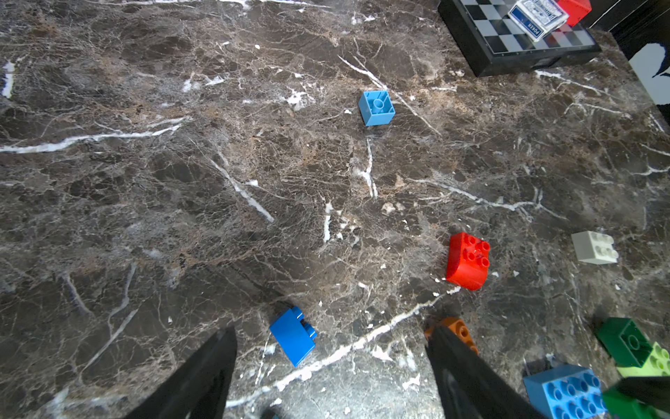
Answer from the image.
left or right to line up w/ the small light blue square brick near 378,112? Right
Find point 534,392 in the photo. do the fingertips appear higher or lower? Higher
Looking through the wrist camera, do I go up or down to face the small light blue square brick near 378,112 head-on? Up
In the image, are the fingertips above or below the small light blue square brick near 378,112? Below
